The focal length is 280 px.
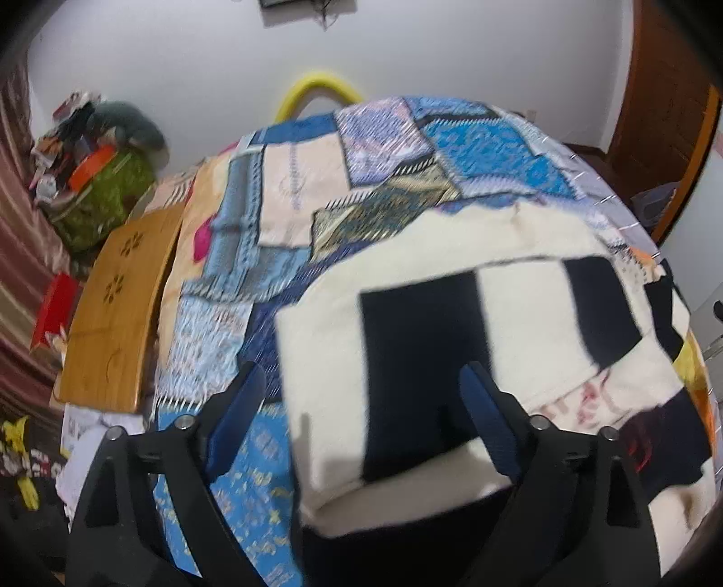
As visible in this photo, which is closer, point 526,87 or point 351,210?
point 351,210

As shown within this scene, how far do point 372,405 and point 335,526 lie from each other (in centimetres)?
9.6

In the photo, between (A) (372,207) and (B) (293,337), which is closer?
(B) (293,337)

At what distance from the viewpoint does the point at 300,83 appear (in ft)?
3.379

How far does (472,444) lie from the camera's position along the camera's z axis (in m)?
0.152

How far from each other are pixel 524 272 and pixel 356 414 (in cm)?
18.9

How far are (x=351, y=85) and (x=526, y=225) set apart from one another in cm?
127.5

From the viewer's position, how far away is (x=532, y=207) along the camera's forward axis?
0.909 ft

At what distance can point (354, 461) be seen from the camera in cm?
16.7

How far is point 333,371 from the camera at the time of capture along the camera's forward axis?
207 millimetres

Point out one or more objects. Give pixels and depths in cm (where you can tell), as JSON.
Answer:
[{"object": "wooden board", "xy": [118, 307]}, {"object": "patchwork bedspread", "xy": [389, 154], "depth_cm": 49.4}, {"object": "yellow hoop", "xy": [316, 90]}]

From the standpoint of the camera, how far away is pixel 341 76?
3.409 feet

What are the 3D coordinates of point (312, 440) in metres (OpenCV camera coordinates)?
(-0.035, 0.107, 0.176)

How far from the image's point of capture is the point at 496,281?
0.222 metres

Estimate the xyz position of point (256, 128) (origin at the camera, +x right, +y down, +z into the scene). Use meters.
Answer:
(-0.542, -0.842, 1.178)

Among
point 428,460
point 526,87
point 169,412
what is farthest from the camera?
point 526,87

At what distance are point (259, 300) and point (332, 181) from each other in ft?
0.884

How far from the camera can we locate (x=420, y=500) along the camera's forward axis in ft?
0.444
